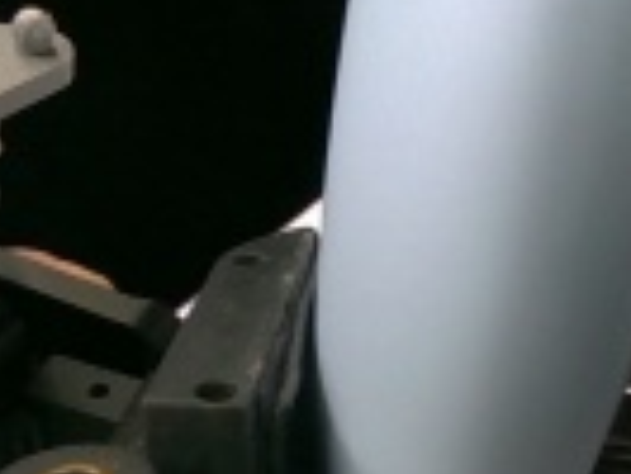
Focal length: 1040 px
Of point [234, 11] and point [277, 296], which has the smaller depth?
[a] point [234, 11] [b] point [277, 296]
-> b
What's farther from the viewpoint: point [623, 367] or point [253, 116]?
[a] point [623, 367] [b] point [253, 116]
-> b
how far apart point [623, 367] and point [149, 92]
[a] 445.4 cm [b] 50.6 cm [c] 215.7 cm [d] 104.5 cm
-> d
how far is it point [253, 116] to point [234, 11]
[a] 5.3 cm [b] 11.2 cm
-> b
